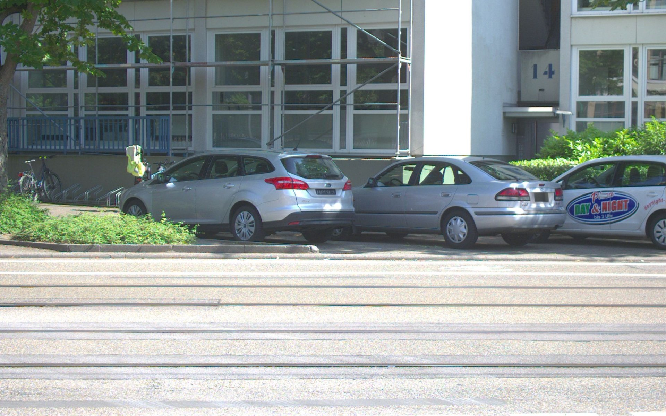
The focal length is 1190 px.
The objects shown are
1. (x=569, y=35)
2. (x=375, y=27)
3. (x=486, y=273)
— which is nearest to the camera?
(x=486, y=273)

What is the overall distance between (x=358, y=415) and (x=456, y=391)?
89cm

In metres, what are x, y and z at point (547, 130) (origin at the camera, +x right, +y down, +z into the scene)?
(6.05, -2.02, 33.10)

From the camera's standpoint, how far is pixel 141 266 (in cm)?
1501

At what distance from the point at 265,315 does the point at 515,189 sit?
7974mm

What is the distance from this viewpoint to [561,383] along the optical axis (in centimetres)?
777

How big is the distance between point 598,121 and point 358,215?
50.5 feet

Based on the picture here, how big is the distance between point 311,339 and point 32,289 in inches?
173

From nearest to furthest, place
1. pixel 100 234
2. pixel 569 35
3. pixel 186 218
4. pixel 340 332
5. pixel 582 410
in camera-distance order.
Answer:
1. pixel 582 410
2. pixel 340 332
3. pixel 100 234
4. pixel 186 218
5. pixel 569 35

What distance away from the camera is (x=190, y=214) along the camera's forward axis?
62.6 ft

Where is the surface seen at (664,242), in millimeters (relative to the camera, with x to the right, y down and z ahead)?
(5154, 598, 18348)

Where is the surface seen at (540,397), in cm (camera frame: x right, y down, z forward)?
(131, 121, 745)

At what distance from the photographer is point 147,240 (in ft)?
55.4

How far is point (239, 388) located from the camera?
7608mm

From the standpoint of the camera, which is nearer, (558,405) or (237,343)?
(558,405)

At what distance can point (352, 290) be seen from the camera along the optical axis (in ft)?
41.2

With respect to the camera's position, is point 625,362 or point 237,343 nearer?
point 625,362

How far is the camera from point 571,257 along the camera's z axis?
17049mm

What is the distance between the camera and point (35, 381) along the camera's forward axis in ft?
25.3

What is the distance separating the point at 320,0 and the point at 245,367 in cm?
1965

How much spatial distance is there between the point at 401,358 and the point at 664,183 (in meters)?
11.2

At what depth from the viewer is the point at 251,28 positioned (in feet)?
91.9

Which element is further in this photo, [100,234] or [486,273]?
[100,234]
